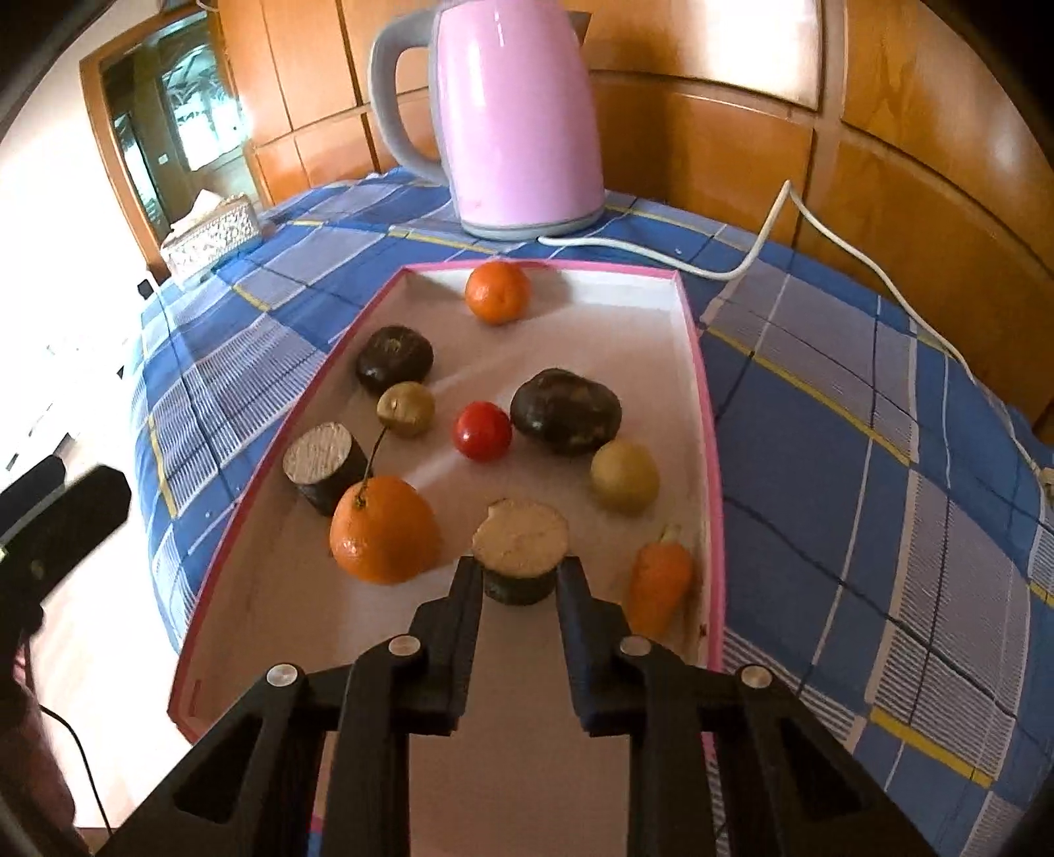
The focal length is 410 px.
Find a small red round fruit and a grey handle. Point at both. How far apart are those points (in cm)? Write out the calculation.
Small red round fruit: at (481, 426), depth ~ 16.8 cm
Grey handle: at (408, 155), depth ~ 28.5 cm
Difference across the image ~ 27.9 cm
Depth difference = 28.5 - 16.8 = 11.7 cm
Total distance = sqrt(difference across the image**2 + depth difference**2) = sqrt(27.9**2 + 11.7**2) = 30.3 cm
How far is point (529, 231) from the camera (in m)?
0.311
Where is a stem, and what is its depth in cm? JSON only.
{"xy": [360, 501], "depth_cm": 13.4}
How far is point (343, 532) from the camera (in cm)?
13.3
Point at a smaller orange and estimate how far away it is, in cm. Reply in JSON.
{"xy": [499, 287], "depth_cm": 21.9}
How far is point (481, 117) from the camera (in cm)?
23.7
